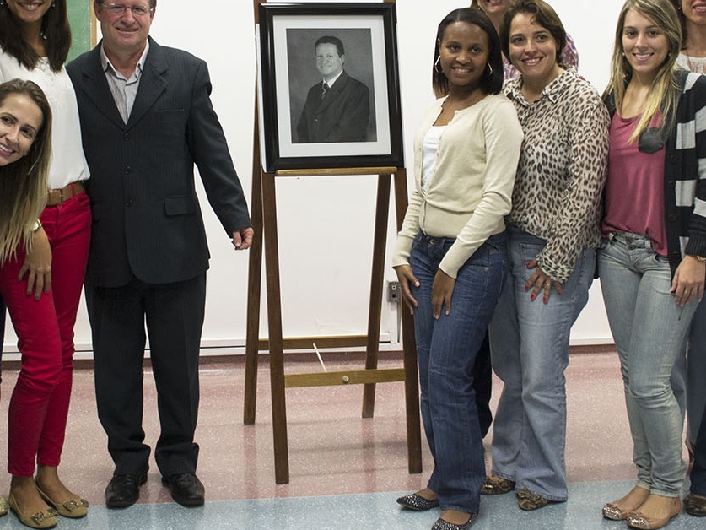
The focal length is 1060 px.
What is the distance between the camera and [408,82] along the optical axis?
4.79 meters

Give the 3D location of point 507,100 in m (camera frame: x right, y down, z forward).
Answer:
(0.41, -0.44, 2.87)

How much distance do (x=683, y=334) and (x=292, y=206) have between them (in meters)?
2.25

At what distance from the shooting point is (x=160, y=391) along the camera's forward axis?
3171mm

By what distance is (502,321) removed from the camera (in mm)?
3107

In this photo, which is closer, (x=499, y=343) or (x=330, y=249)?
(x=499, y=343)

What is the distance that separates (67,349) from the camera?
295cm

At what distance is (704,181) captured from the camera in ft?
9.06

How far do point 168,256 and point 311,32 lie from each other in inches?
33.1

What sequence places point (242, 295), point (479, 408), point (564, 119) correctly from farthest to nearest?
point (242, 295), point (479, 408), point (564, 119)

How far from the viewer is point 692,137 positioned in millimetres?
2756

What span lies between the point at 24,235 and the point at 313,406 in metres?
1.75

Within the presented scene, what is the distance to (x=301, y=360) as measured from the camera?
4942 mm

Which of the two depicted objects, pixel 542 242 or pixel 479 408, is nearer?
pixel 542 242

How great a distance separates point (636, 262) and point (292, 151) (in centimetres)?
107

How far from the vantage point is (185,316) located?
3.11 meters

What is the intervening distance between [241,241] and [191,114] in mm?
404

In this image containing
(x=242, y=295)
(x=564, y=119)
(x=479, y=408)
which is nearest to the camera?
(x=564, y=119)

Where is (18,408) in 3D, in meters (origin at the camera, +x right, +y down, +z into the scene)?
(-0.91, 0.39, 2.87)

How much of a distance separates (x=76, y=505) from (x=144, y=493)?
247mm

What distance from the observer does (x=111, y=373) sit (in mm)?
3089

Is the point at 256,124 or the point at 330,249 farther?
the point at 330,249

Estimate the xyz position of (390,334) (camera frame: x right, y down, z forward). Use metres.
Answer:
(0.17, 0.32, 4.85)
